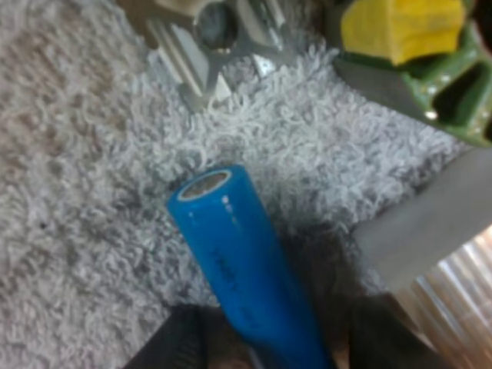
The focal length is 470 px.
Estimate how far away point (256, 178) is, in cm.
10.2
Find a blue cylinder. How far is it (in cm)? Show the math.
Location: (246, 269)
Edges: (216, 296), (287, 260)
Apparent size = √((287 − 216)² + (296 − 260)²) = 80 px
Physical size ≈ 1.5 cm
Distance from the camera = focal length × physical size ÷ apparent size = 470 × 1.5 ÷ 80 = 8.8 cm
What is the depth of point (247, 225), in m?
0.082
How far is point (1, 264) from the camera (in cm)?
10.2
